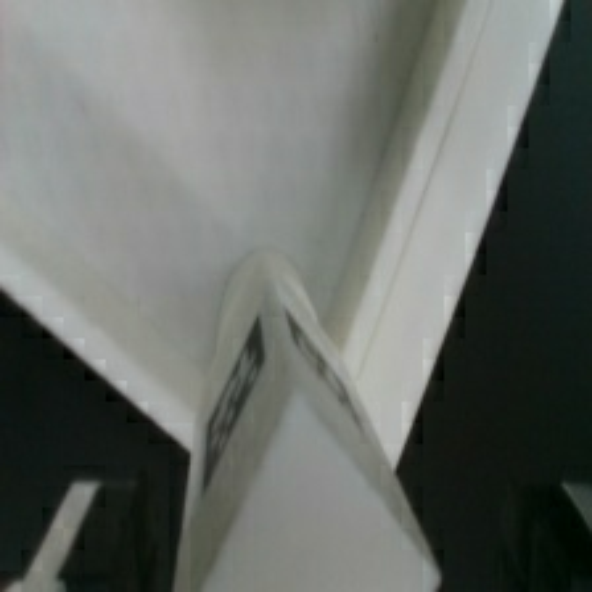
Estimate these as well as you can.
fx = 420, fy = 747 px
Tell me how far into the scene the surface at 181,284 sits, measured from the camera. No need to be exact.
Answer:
6 inches
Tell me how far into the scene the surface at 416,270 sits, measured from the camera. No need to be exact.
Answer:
5 inches
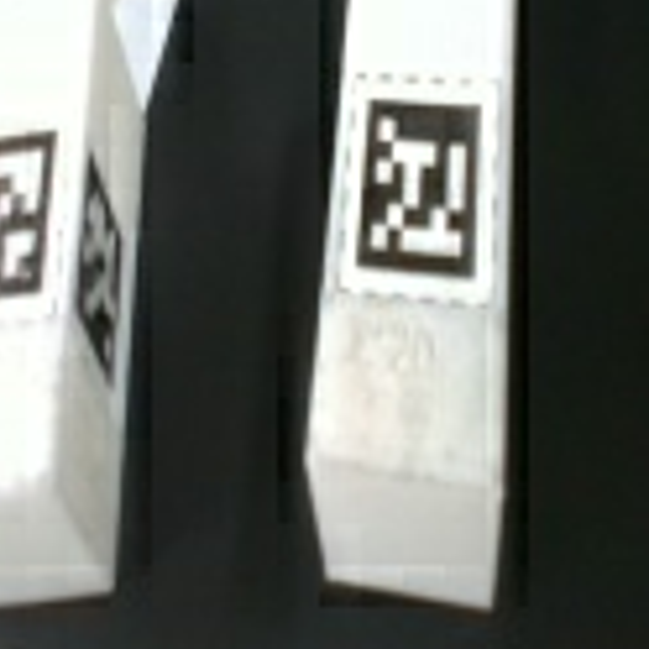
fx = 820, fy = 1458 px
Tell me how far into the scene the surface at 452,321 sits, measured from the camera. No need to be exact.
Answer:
5 inches
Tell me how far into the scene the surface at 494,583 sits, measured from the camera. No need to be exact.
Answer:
6 inches
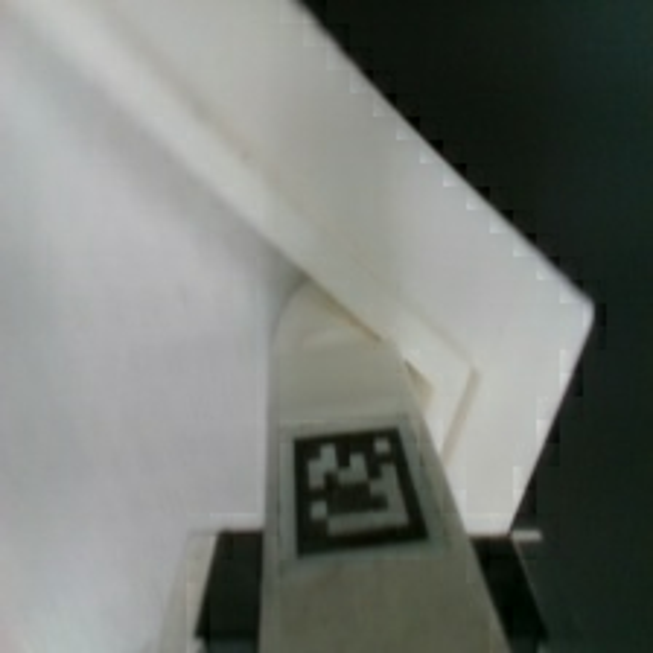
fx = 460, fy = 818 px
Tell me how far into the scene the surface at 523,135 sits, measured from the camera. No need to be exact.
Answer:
5 inches
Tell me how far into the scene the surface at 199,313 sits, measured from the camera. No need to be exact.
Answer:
5 inches
